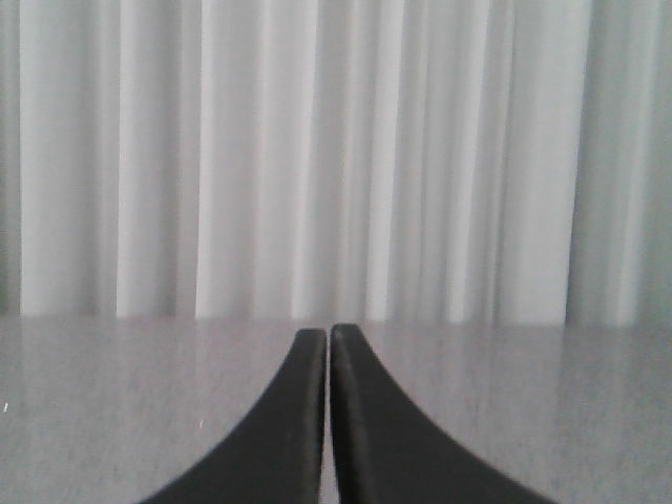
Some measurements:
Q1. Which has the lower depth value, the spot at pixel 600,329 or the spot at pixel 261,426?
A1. The spot at pixel 261,426.

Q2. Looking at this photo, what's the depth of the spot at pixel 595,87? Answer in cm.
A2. 79.9 cm.

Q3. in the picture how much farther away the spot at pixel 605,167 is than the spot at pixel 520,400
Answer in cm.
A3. 27.7 cm.

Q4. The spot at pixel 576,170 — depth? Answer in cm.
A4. 78.0 cm.

